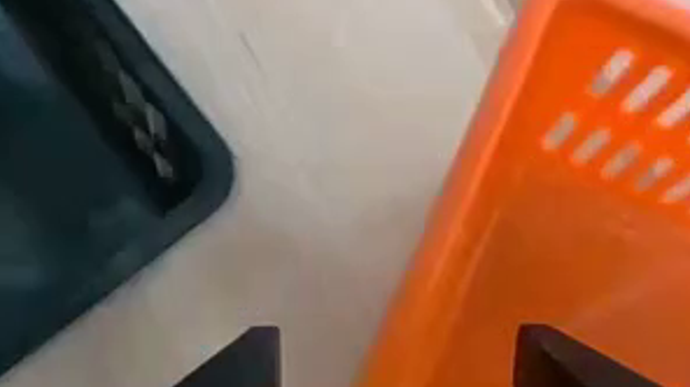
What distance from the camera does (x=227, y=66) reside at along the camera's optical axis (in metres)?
0.175

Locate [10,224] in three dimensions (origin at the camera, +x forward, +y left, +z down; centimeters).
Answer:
(16.4, 7.3, 0.7)

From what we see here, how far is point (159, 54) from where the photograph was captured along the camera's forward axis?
0.175 m

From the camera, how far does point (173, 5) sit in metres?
0.178

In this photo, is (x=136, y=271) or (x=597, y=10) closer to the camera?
(x=597, y=10)

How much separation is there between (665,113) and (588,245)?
37 millimetres

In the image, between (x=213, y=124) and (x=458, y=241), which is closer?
(x=458, y=241)

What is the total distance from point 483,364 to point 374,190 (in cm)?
4.5

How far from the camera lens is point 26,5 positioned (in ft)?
0.575

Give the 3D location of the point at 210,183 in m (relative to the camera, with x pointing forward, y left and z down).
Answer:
(0.168, 0.030, -0.002)

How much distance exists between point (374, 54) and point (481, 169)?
0.230ft

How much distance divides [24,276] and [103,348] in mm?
23

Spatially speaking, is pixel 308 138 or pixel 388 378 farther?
pixel 308 138

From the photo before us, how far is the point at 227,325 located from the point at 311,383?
0.072ft

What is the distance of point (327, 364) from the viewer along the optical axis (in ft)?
0.527

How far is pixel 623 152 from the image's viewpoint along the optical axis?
0.159m

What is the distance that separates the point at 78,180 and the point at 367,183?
2.50 inches

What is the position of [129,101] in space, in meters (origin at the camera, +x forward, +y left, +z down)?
(0.171, 0.048, -0.020)

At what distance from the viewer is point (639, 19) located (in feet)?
0.402

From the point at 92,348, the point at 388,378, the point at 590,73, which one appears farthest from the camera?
the point at 92,348

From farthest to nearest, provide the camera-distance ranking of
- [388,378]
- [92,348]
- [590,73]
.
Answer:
[92,348]
[590,73]
[388,378]

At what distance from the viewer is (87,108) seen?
171 mm

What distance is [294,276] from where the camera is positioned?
0.165 metres
